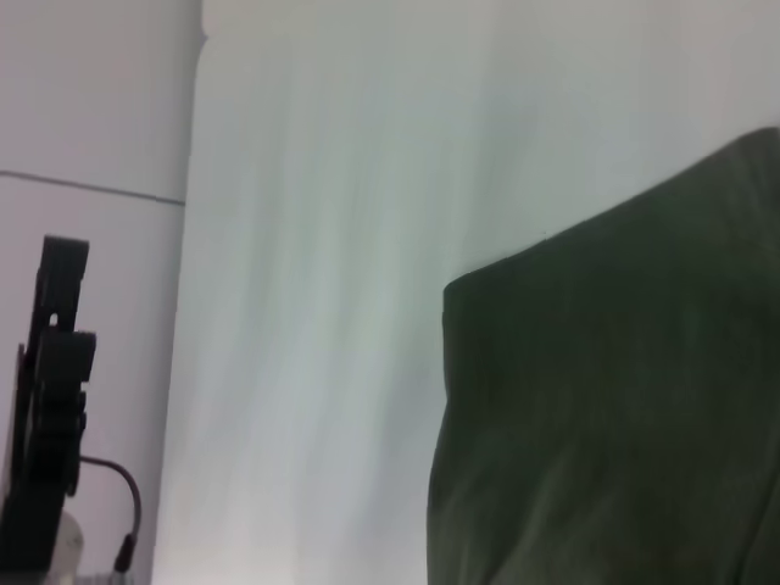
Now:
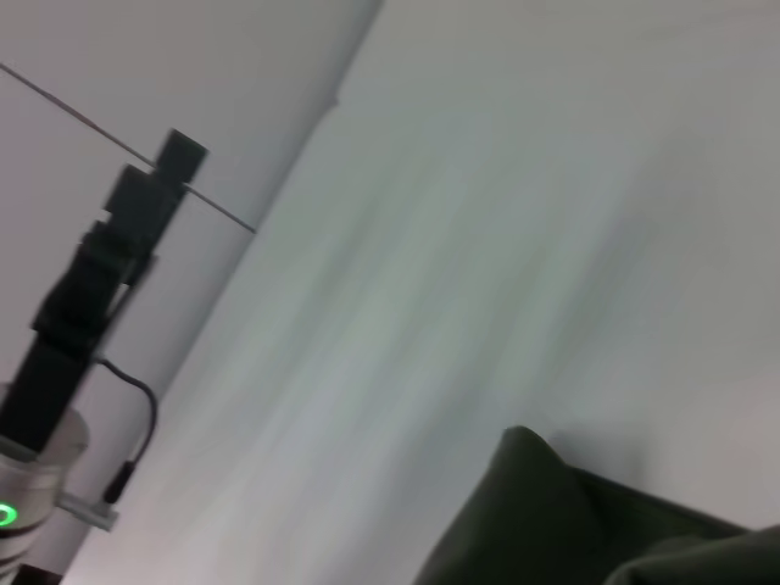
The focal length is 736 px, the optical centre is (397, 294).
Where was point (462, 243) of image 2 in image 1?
[382, 142]
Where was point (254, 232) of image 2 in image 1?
[182, 204]
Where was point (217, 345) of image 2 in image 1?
[195, 329]
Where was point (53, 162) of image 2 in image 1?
out of view
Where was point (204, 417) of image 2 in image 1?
[213, 403]
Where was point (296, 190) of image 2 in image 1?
[202, 145]
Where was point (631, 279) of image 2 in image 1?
[561, 120]
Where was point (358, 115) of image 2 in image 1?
[229, 41]
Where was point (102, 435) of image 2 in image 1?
[128, 454]
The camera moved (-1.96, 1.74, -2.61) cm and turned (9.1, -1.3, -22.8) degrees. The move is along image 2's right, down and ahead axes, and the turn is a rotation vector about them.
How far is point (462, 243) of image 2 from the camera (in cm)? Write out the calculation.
In image 1: (382, 142)
Lens distortion: small
With the camera's turn undone = (382, 142) rotated by (-9.1, 1.3, 22.8) degrees = (435, 267)
Shift in x = 435 - 462 = -27 px
Pixels from centre = 435 - 397 = 38 px
Depth = (focal length * move right - pixels from centre * move ahead) / shift = (736 * (-1.96) - 38 * (-2.61)) / (-27) = (-1442.56 - (-99.18)) / (-27) = -1343.38 / (-27) = 49.8 cm
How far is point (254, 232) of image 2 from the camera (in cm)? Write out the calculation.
In image 1: (182, 204)
Lens distortion: small
With the camera's turn undone = (182, 204) rotated by (-9.1, 1.3, 22.8) degrees = (231, 247)
Shift in x = 231 - 254 = -23 px
Pixels from centre = 231 - 397 = -166 px
Depth = (focal length * move right - pixels from centre * move ahead) / shift = (736 * (-1.96) - (-166) * (-2.61)) / (-23) = (-1442.56 - 433.26) / (-23) = -1875.82 / (-23) = 81.6 cm
